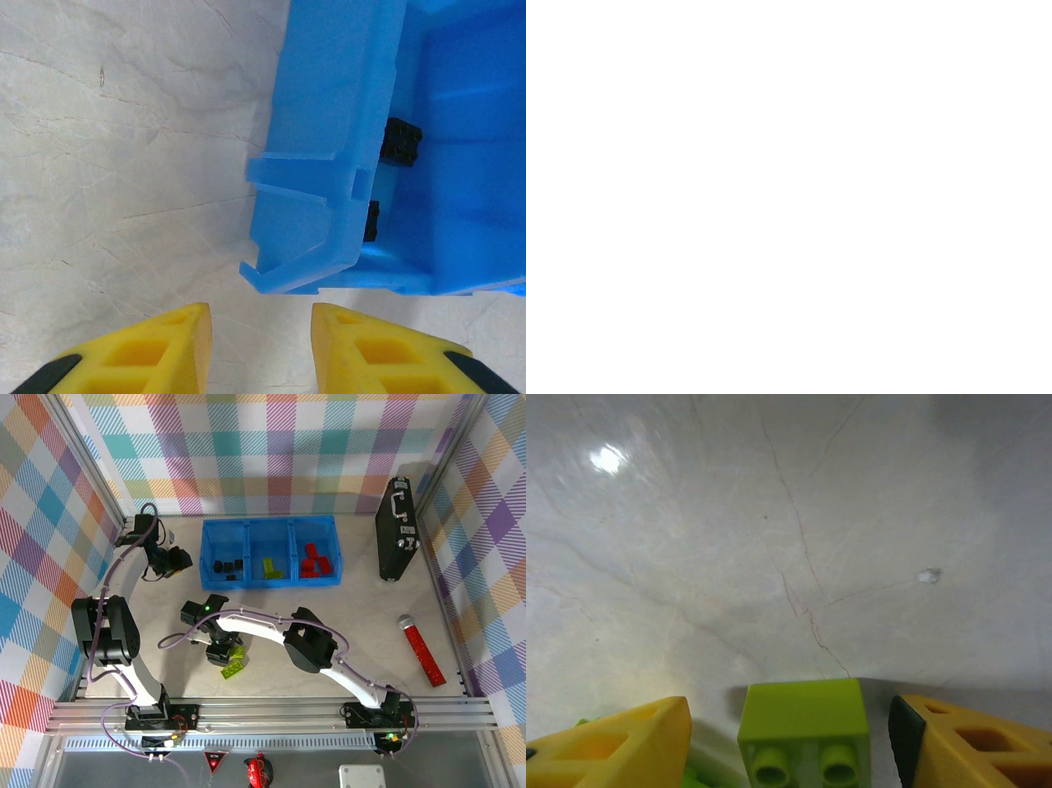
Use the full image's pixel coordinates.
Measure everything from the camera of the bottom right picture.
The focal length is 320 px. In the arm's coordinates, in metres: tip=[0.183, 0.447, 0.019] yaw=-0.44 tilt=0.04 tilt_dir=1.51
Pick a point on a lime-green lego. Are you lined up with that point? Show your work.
Lime-green lego: pixel (804, 710)
Spot straight below the gripper: (790, 713)
Error right in the picture: about 0.004 m
Error up in the picture: about 0.008 m
Picture right, in the arm's axes = (cos(yaw), sin(yaw)) = (cos(-0.44), sin(-0.44)) = (0.905, -0.426)
Picture up, in the arm's axes = (-sin(yaw), cos(yaw)) = (0.426, 0.905)
Move = error right * picture right + error up * picture up = 0.004 * (0.905, -0.426) + 0.008 * (0.426, 0.905) = (0.007, 0.006) m
Goal = tip + move = (0.183, 0.447) + (0.007, 0.006) = (0.190, 0.453) m
Length of the move = sqrt(0.007^2 + 0.006^2) = 0.009 m
Lined up (within 0.02 m)? 0.009 < 0.02, so yes
